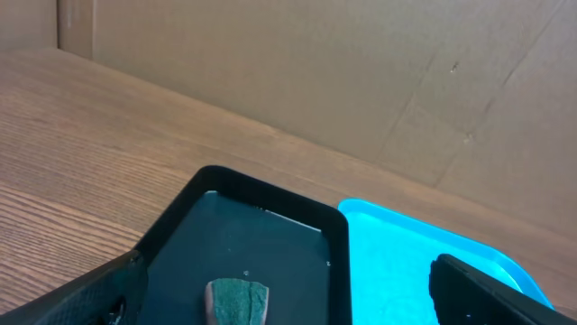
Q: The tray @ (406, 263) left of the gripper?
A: no
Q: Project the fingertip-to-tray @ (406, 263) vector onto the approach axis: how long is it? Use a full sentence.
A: Looking down the gripper's axis, the fingertips are behind the tray @ (406, 263) by 21.3 cm.
